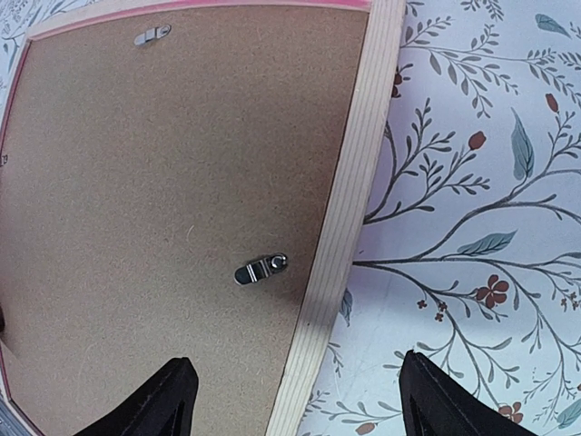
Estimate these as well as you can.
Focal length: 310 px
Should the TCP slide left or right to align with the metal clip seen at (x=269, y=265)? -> Left, as far as I can tell.
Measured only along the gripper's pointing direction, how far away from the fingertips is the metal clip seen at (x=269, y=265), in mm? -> Something like 47 mm.
